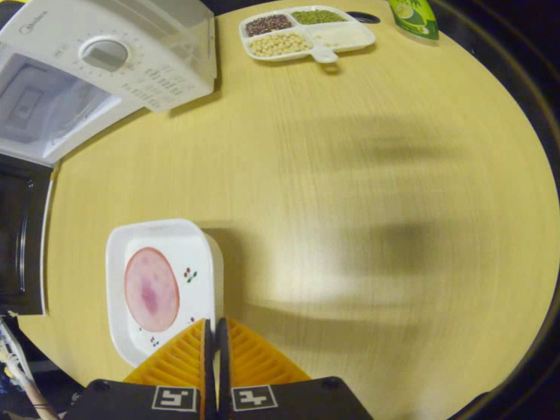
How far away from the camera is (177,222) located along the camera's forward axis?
159 mm

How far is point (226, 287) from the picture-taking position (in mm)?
192

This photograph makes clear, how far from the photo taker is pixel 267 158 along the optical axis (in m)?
0.21

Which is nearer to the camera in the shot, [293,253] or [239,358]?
[239,358]

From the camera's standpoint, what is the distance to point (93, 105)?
0.26 metres

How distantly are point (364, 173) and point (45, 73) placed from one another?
679 millimetres

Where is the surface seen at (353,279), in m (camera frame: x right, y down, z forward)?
(0.058, 0.056, 0.169)

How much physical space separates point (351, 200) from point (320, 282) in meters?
0.07

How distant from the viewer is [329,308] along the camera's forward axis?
0.17 metres

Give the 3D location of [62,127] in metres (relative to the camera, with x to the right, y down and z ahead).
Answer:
(-0.372, -0.188, 0.281)

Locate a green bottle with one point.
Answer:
(404, 3)

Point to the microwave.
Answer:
[115, 42]

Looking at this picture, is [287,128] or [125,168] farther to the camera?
[125,168]

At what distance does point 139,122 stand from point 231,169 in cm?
17.8

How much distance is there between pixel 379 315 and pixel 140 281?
0.21m

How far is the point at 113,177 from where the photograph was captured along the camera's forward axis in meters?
0.26

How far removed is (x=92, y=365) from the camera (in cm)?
21.3

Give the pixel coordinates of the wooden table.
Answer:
(363,176)

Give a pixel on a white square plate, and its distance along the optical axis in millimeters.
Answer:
[189, 252], 173 millimeters

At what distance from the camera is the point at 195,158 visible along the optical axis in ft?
0.75

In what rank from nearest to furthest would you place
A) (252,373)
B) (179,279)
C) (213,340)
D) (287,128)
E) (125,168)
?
(252,373), (213,340), (179,279), (287,128), (125,168)
